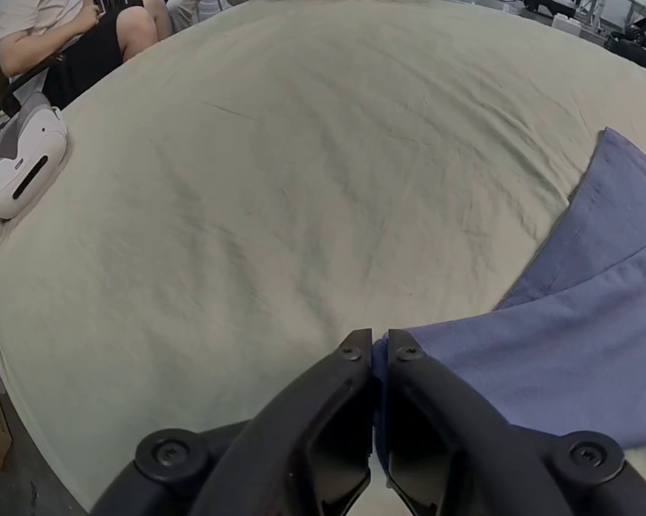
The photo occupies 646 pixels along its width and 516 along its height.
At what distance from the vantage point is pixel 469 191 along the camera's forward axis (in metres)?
0.210

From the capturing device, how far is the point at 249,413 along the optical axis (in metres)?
0.156

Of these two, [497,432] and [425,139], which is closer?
[497,432]

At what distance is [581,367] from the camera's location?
0.415 feet

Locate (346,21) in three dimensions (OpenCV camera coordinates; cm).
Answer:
(2.5, -45.8, 44.8)

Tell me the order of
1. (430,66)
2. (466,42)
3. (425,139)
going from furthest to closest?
(466,42) > (430,66) > (425,139)

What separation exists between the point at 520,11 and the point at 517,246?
155.65 inches

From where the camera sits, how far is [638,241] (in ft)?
0.513

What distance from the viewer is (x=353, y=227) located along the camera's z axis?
8.16 inches

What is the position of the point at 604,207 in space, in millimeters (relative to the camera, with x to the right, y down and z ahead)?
(251, -34, 179)

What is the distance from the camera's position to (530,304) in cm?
15.6

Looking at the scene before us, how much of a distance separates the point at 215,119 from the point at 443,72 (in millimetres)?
296

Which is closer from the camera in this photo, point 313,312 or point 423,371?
point 423,371

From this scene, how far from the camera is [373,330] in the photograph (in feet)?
0.560

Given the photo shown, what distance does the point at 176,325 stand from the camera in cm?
18.7

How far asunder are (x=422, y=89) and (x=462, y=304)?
0.259 m

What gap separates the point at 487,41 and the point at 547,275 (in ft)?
1.575

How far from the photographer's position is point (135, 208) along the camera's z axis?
0.246m

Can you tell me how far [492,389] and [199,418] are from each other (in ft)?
0.551

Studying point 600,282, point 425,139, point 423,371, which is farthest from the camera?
point 425,139

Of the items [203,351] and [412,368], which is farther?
[203,351]

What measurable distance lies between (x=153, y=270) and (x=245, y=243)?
80 mm

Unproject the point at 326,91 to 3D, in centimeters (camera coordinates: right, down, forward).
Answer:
(-0.2, -19.0, 30.3)
